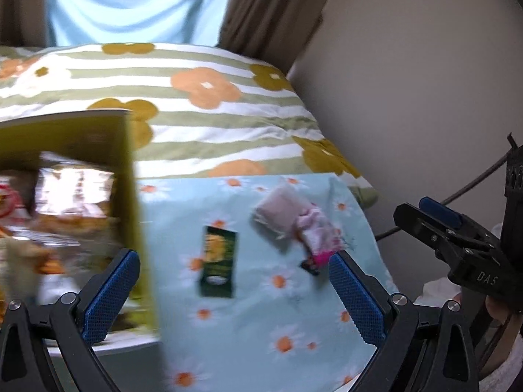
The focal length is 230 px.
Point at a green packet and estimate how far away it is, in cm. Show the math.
Pixel: (219, 262)
Edge pixels: (202, 261), (234, 263)
Size in the image = sqrt((234 - 202)^2 + (263 - 261)^2) = 32 px
Actual size: about 4.6 cm
Depth = focal length * actual size / size in the image = 230 * 4.6 / 32 = 33.1 cm
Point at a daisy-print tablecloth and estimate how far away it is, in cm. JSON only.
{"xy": [272, 366], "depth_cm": 23.8}
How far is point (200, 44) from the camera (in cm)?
113.0
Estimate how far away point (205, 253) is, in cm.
31.1
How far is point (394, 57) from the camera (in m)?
0.624
